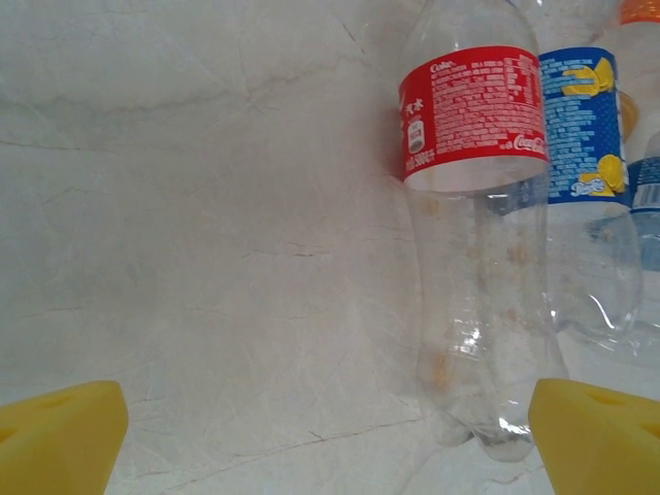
**Question:** From the camera's perspective, if the gripper moves sideways to knock the blue-capped bottle at x=594, y=272 aside, is the gripper side farthest from the blue-capped bottle at x=594, y=272 its right or left?
**Answer:** left

**Question:** Suppose the picture is reflected across a vertical line. Would the red label at x=470, y=103 then sit to the left or right of the blue-capped bottle at x=594, y=272?
**Answer:** right

**Question:** If paper is unrolled rightward across the image from beyond both, which of the red label at x=470, y=103 or the blue label at x=581, y=95 vanishes under it first?
**Answer:** the red label

**Question:** If you crop this photo a little at a time from the top edge, which of the blue-capped bottle at x=594, y=272 or the blue label at x=581, y=95 gets cut off first?
**Answer:** the blue label

